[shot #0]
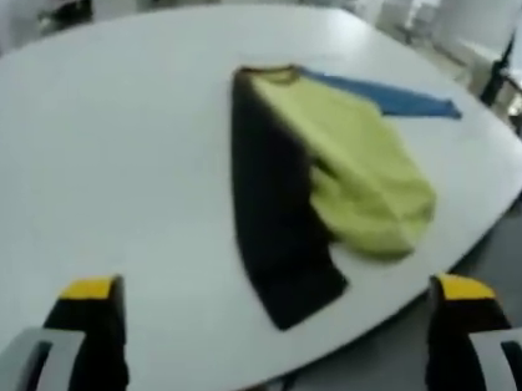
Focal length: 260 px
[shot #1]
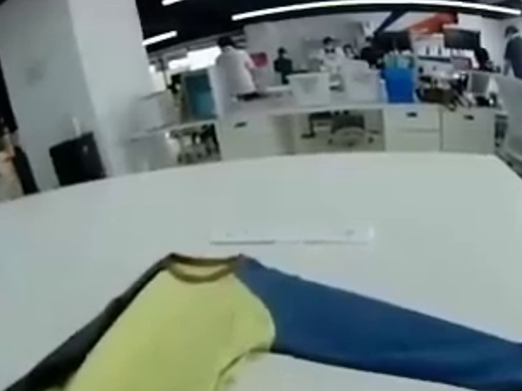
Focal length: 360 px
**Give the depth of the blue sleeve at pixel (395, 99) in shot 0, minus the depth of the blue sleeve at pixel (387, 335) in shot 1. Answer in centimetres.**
13.5cm

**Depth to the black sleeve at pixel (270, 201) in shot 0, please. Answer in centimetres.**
about 30.5cm

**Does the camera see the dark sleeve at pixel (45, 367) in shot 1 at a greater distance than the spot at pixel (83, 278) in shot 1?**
no

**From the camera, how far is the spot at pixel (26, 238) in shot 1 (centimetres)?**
about 95.3cm

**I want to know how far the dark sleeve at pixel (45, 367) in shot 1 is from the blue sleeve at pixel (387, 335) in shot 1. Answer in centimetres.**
about 45.2cm

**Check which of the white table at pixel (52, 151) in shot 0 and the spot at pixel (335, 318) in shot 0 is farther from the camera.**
the white table at pixel (52, 151) in shot 0

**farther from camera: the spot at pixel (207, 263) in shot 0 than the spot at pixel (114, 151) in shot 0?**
no

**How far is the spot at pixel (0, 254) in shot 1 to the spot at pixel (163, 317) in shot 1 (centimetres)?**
about 75.7cm

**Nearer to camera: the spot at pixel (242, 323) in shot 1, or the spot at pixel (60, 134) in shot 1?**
the spot at pixel (242, 323) in shot 1

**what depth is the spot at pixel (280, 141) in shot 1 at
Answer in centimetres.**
about 275.3cm

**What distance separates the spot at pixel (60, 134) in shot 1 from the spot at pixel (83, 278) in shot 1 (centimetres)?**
about 277.2cm

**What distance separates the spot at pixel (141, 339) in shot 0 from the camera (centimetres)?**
about 20.5cm

